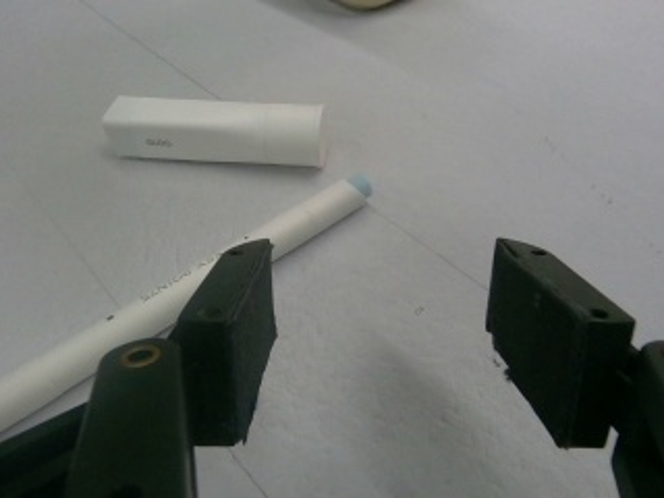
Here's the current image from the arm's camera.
What's the depth of the long white stick at (173, 285) in this frame? Answer in mm. Number only.
Answer: 143
If I drew a straight line from the spot at pixel (619, 98) to the long white stick at (173, 285), how long would it be? Answer in mm. Number only.
Answer: 225
Would the spot at pixel (270, 185) be farther from the viewpoint than the spot at pixel (418, 303)? Return a boolean.
Answer: True
